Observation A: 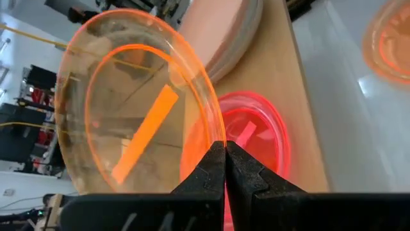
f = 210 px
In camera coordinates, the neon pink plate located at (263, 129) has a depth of 205 millimeters.
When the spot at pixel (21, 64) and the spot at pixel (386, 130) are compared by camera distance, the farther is the spot at pixel (21, 64).
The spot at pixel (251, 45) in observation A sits 266 millimeters from the camera.
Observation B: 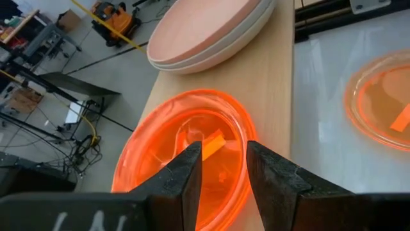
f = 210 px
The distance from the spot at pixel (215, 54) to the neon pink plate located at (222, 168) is 120 millimeters.
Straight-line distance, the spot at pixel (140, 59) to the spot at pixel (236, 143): 2861 millimeters.
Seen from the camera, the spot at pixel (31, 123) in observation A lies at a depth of 2123 millimeters.
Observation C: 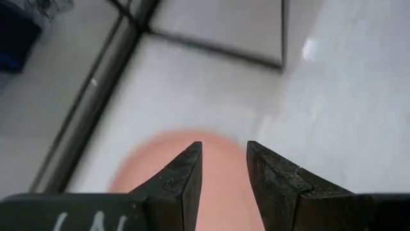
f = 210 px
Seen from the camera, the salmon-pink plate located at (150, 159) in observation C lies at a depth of 225 millimeters.
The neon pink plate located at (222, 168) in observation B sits 162 millimeters from the camera.
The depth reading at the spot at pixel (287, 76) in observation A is 210 millimeters.
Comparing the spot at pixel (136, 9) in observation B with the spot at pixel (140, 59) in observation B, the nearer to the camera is the spot at pixel (140, 59) in observation B.
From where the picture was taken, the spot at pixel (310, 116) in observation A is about 181 millimeters away.
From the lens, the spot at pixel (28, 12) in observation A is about 4158 millimeters away.
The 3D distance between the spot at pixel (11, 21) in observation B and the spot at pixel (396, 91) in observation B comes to 4775 millimeters.
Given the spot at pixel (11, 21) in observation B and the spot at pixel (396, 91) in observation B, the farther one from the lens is the spot at pixel (11, 21) in observation B.
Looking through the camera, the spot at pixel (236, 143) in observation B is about 164 millimeters away.
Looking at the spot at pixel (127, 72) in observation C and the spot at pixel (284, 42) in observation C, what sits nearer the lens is the spot at pixel (284, 42) in observation C.
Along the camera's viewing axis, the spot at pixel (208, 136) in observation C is 206 millimeters out.
